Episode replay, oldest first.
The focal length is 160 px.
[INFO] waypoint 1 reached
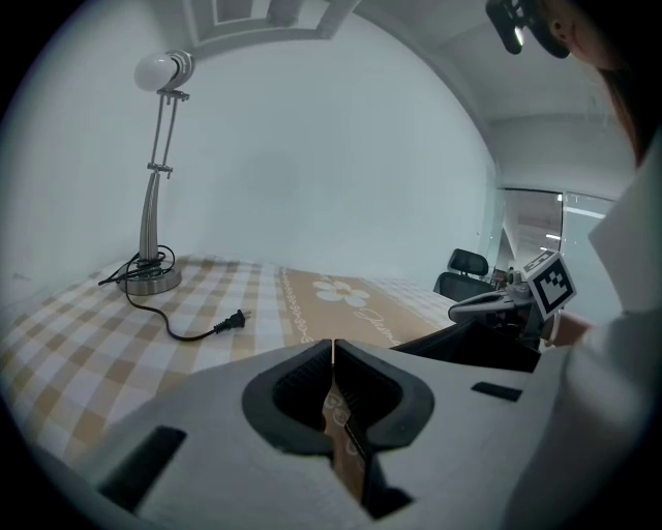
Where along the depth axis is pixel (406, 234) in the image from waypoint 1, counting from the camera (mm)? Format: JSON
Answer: {"estimate_mm": 747}
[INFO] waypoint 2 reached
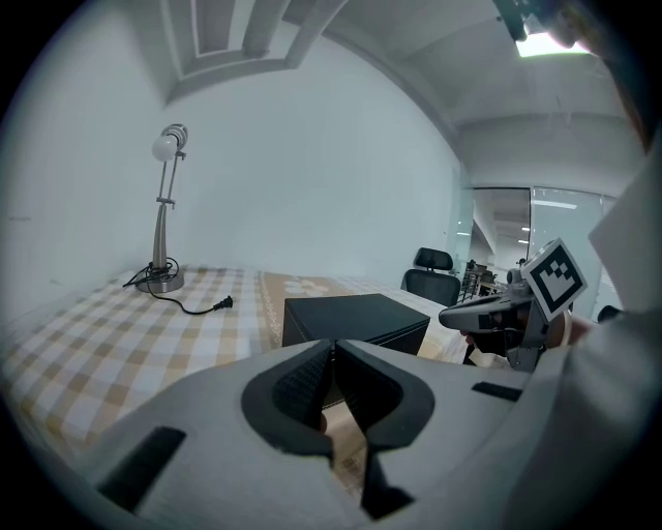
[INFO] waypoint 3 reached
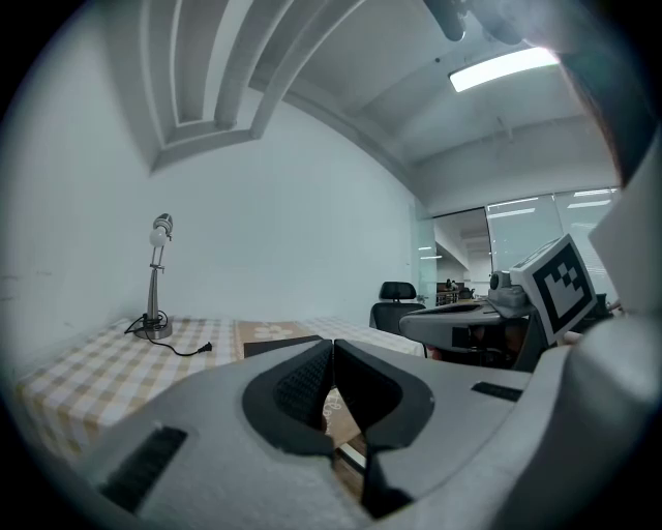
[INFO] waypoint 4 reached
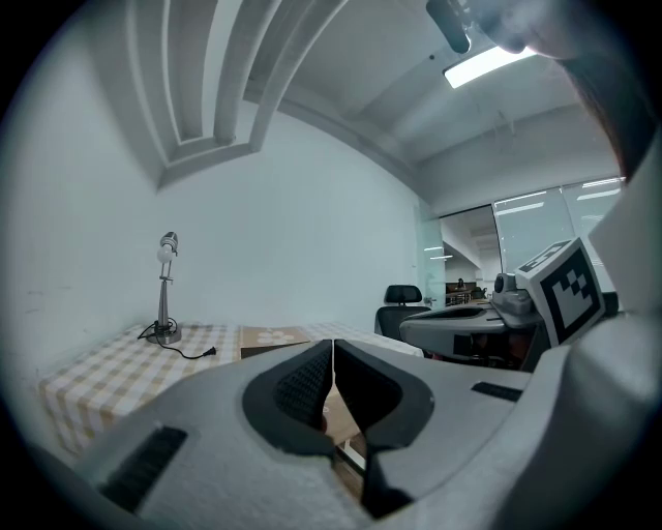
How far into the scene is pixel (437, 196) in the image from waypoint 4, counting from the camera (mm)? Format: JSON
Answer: {"estimate_mm": 2229}
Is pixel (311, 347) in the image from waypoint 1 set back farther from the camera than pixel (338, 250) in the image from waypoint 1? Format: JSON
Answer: {"estimate": false}
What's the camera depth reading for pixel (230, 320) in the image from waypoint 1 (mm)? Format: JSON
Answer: {"estimate_mm": 199}
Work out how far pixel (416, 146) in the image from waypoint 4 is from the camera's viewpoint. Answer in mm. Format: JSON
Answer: {"estimate_mm": 2099}
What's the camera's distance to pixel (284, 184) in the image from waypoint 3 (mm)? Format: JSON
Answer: {"estimate_mm": 911}
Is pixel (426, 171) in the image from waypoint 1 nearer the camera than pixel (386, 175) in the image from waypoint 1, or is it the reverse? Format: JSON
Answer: {"estimate": "pixel (386, 175) in the image from waypoint 1"}
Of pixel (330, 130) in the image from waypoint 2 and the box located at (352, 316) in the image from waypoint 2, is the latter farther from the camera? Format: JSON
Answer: {"estimate": false}
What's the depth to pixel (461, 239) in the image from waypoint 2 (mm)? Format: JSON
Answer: {"estimate_mm": 1730}
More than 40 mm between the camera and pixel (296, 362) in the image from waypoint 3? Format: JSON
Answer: {"estimate": true}
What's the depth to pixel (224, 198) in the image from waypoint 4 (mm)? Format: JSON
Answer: {"estimate_mm": 751}
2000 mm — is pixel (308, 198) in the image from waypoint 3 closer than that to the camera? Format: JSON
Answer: {"estimate": true}
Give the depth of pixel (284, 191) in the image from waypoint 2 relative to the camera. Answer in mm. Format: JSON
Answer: {"estimate_mm": 637}
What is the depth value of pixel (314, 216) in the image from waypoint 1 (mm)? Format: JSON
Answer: {"estimate_mm": 538}
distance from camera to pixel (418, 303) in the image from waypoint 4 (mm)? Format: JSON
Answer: {"estimate_mm": 1701}
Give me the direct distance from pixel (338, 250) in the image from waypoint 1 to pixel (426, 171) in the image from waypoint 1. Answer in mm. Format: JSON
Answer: {"estimate_mm": 692}
